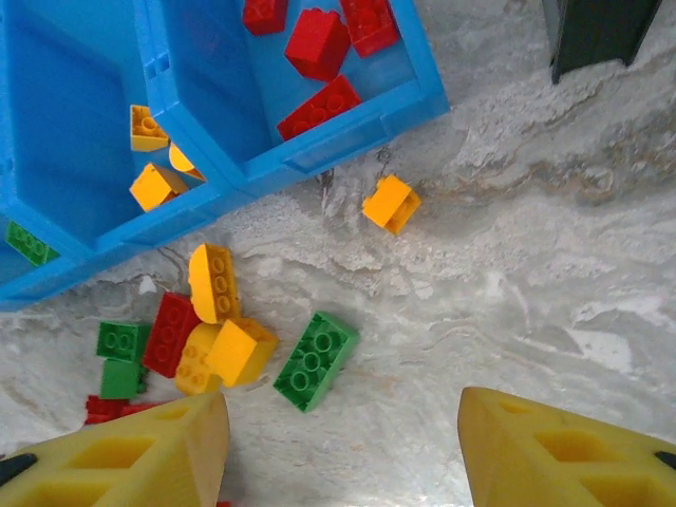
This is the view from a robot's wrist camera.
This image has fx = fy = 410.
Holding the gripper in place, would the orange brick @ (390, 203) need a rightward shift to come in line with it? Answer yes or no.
no
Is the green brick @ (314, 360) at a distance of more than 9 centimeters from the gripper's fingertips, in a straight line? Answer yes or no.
yes
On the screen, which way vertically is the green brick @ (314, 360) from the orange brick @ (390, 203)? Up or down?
down
